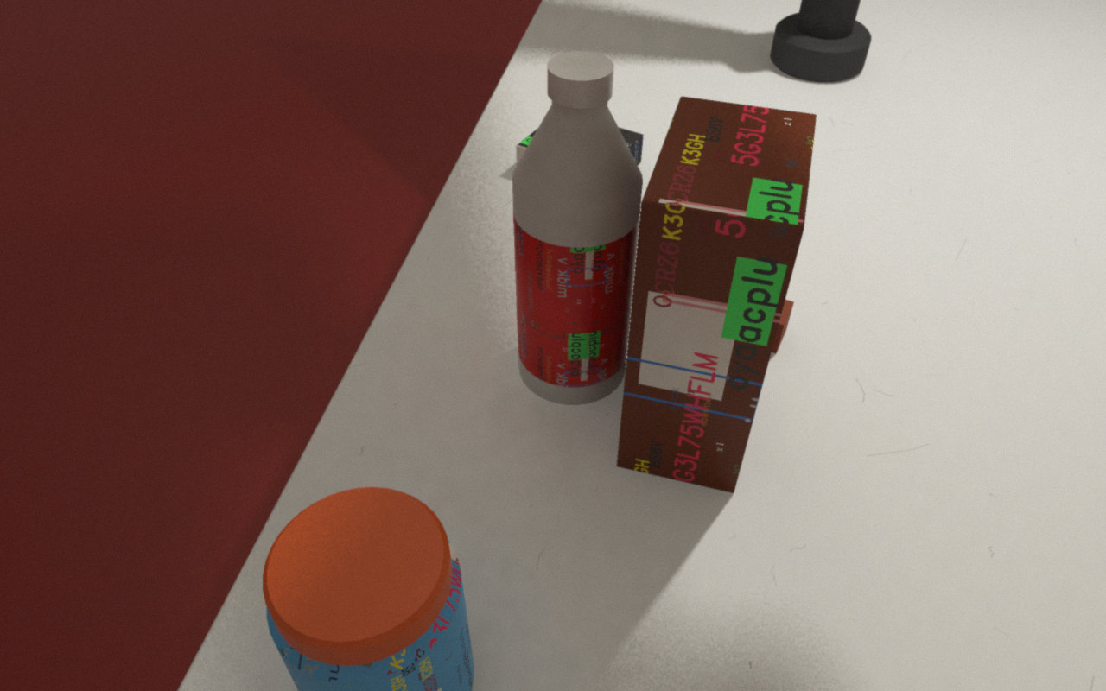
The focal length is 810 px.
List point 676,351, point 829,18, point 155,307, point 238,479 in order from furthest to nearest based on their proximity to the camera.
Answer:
point 155,307 > point 238,479 > point 829,18 > point 676,351

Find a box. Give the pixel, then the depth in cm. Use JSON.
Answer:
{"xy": [711, 285], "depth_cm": 34.1}

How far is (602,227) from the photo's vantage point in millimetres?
389

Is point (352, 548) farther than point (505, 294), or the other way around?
point (505, 294)

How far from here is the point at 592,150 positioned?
0.37 metres

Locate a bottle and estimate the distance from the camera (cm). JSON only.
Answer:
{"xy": [575, 237], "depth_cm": 39.1}

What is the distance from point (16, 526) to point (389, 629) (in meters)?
1.27

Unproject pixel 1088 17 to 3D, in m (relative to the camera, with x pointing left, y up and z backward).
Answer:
(-0.582, 0.357, -0.885)

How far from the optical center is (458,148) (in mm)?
2077

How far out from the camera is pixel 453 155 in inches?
80.70

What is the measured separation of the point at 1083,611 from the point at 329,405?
0.40 m

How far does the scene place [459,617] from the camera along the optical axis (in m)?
0.30

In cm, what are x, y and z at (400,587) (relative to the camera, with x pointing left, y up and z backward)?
(5.2, -8.3, -27.9)

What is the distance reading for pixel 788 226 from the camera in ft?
1.02

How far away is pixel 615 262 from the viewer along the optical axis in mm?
409

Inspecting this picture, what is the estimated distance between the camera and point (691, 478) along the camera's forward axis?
42.9 cm

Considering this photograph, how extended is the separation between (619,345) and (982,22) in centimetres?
69.1

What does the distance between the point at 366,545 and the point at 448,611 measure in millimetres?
38

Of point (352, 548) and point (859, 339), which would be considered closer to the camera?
point (352, 548)
